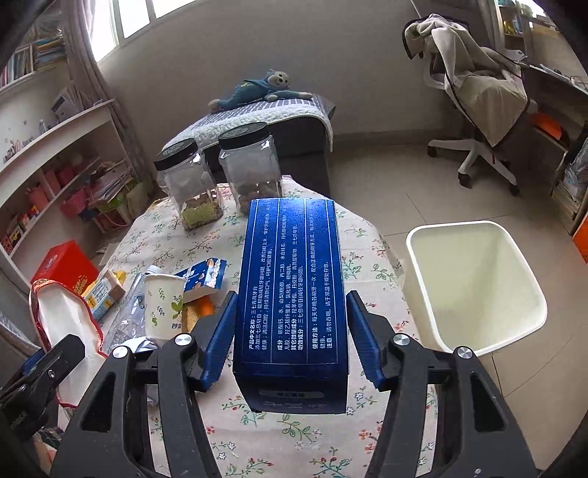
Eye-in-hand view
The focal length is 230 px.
[INFO] depth at point (281, 375): 3 inches.
[INFO] point (108, 228) distance from lens: 43 inches.
[INFO] viewer distance to point (380, 398): 7 inches.
[INFO] camera depth of point (440, 279): 15 inches.
[INFO] point (108, 228) / point (440, 279) distance: 66 inches.
[INFO] point (382, 242) distance from lens: 13 inches.
[INFO] range to point (222, 352): 3 inches.
